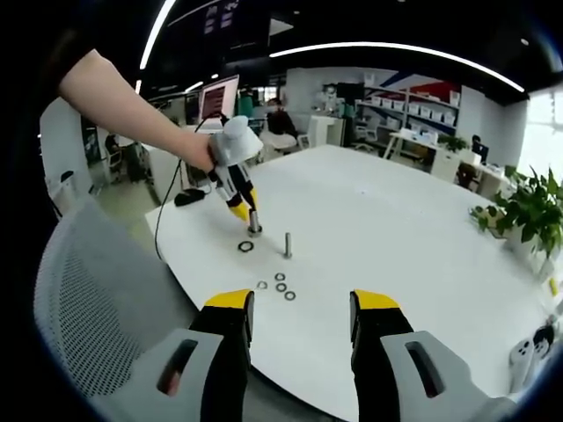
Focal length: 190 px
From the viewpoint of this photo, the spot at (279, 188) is 63.3 cm away.
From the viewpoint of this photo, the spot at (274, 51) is 356.8 cm away.
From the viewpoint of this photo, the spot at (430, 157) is 321.9 cm away.
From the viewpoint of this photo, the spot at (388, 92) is 377.6 cm away.
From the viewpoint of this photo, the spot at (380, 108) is 409.4 cm away.
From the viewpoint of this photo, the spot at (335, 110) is 394.8 cm away.
